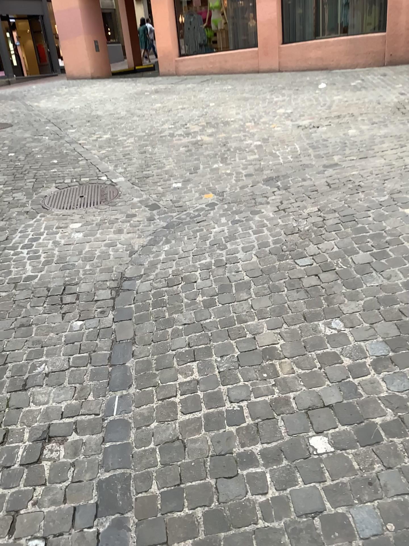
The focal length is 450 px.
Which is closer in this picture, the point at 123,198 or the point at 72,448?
the point at 72,448

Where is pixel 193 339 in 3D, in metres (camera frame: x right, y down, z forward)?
(-0.05, 0.37, 2.31)

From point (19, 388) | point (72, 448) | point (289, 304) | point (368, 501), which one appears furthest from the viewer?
point (289, 304)

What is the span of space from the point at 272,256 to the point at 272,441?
1367 millimetres

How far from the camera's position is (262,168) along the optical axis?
451 cm

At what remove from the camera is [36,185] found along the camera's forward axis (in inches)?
185

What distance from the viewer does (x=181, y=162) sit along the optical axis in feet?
16.3

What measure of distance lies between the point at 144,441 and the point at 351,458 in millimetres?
781

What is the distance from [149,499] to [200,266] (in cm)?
156

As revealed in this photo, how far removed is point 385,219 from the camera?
2988 millimetres

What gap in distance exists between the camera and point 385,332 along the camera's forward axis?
6.86 ft

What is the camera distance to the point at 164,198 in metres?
4.09

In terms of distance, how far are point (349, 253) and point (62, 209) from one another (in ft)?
8.60

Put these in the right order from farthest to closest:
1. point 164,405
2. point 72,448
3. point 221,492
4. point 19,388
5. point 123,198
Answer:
point 123,198
point 19,388
point 164,405
point 72,448
point 221,492

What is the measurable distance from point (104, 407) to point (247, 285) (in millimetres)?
1062

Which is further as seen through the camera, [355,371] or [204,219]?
[204,219]

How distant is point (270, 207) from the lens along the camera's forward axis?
3561 millimetres

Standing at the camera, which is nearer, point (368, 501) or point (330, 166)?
point (368, 501)

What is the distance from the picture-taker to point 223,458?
168 cm

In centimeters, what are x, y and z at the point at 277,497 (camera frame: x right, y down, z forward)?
(24, 76, 151)

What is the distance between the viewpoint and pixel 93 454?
1.78 meters

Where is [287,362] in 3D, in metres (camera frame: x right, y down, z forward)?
(0.38, 0.43, 2.04)

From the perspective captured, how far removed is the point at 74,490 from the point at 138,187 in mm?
3168
